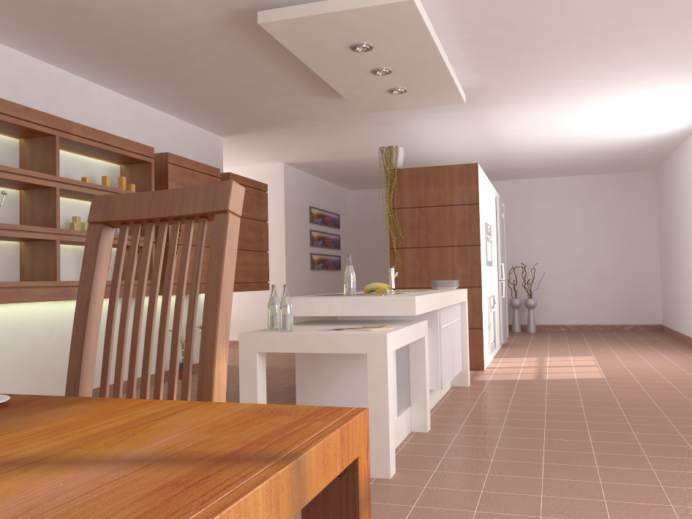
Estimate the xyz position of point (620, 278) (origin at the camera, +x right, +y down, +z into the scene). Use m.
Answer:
(4.33, 0.29, 10.22)

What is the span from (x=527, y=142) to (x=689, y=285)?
2.65 m

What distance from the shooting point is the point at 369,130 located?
22.9ft

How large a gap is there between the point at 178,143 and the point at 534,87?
10.9 ft

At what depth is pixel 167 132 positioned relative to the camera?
20.0 feet

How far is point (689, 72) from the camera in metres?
5.21

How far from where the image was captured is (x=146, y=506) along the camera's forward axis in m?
0.44

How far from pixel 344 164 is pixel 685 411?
579 cm

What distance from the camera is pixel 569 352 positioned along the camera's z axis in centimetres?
748

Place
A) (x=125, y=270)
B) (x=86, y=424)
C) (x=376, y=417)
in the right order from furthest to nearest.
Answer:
(x=125, y=270) > (x=376, y=417) > (x=86, y=424)

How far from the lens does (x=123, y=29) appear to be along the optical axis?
407 cm

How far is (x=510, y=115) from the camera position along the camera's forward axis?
21.2 feet

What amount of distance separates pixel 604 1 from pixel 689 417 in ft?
8.41

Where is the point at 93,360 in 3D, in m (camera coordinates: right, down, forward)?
(-0.46, 0.18, 1.18)

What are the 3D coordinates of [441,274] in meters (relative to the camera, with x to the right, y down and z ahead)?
(0.93, 0.15, 6.35)

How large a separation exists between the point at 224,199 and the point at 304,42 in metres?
3.15

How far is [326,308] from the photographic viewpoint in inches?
138

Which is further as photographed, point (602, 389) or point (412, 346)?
point (602, 389)

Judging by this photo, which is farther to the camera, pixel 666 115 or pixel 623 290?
pixel 623 290

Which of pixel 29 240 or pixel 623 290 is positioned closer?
pixel 29 240

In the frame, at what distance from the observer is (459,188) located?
20.7 ft

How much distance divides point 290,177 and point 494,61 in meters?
4.56

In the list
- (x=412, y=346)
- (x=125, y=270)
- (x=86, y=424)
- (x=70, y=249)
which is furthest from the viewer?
(x=125, y=270)
